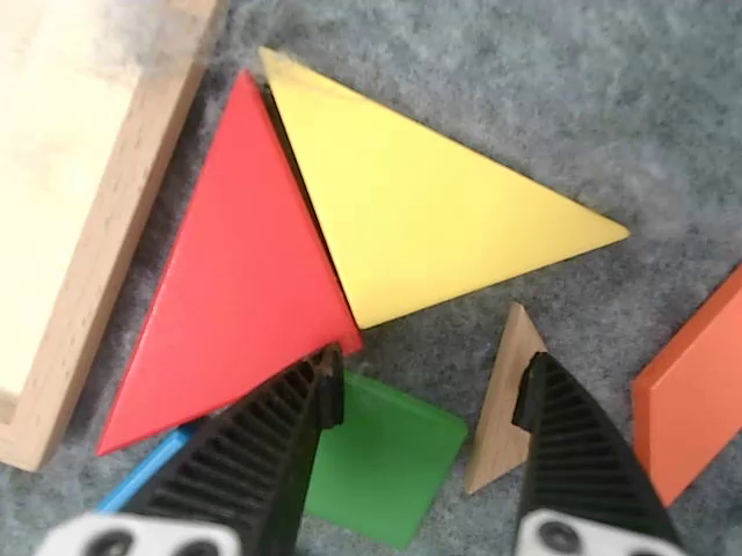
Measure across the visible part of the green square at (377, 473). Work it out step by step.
True size ≈ 3.6 cm
Endpoints: (355, 532), (409, 395)
Apparent size = sqrt((409 - 355)^2 + (532 - 395)^2) = 147 px
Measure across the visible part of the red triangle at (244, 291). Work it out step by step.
True size ≈ 4.7 cm
Endpoints: (167, 262), (360, 335)
Apparent size = sqrt((360 - 167)^2 + (335 - 262)^2) = 206 px
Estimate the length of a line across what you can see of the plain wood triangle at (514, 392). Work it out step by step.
True size ≈ 4.0 cm
Endpoints: (492, 480), (532, 321)
Apparent size = sqrt((532 - 492)^2 + (480 - 321)^2) = 164 px
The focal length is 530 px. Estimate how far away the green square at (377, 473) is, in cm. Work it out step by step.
Distance = focal length * true size / apparent size = 530 * 3.6 / 147 = 13.0 cm
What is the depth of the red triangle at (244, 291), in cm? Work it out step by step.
Distance = focal length * true size / apparent size = 530 * 4.7 / 206 = 12.1 cm
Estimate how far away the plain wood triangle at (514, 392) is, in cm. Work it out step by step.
Distance = focal length * true size / apparent size = 530 * 4.0 / 164 = 12.9 cm
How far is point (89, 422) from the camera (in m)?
0.133
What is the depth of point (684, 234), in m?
0.120
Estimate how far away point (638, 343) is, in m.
0.139
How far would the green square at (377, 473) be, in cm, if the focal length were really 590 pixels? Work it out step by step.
Distance = focal length * true size / apparent size = 590 * 3.6 / 147 = 14.4 cm
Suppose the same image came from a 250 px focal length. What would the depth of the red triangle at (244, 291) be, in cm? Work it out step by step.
Distance = focal length * true size / apparent size = 250 * 4.7 / 206 = 5.7 cm
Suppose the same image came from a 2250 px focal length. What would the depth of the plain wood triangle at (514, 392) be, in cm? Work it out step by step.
Distance = focal length * true size / apparent size = 2250 * 4.0 / 164 = 54.9 cm
